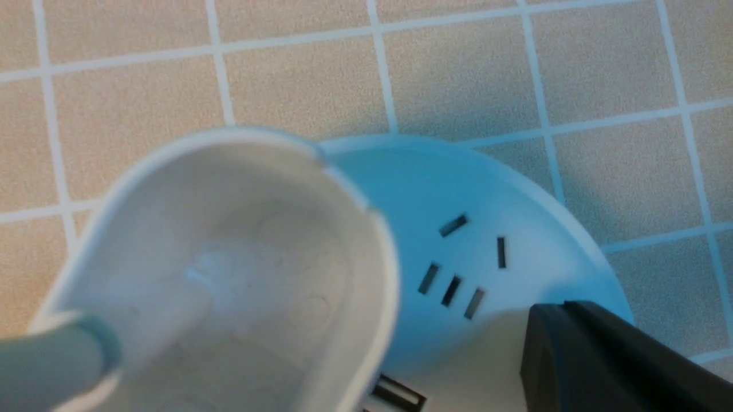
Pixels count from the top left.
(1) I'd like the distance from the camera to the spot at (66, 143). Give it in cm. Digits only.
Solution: 14.2
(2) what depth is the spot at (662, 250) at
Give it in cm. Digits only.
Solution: 16.1
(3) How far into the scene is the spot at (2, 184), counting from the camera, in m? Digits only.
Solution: 0.139
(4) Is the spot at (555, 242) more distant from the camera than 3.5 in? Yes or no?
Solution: yes
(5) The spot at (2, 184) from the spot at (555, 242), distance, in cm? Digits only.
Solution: 14.5
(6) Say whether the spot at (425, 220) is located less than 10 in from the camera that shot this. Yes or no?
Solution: yes
